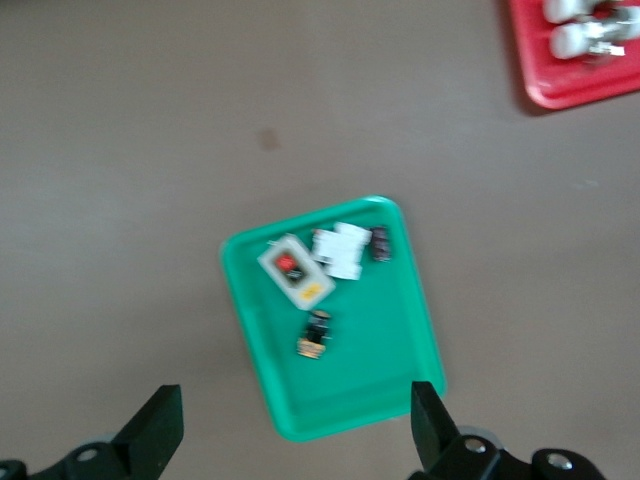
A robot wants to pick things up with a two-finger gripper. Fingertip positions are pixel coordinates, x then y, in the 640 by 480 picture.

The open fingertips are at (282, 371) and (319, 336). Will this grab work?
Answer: No

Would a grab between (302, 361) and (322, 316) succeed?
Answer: No

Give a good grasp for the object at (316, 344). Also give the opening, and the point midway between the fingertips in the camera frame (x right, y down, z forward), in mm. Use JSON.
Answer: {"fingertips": [[298, 325], [334, 336]], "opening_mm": 58, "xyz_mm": [-10, 131, 589]}

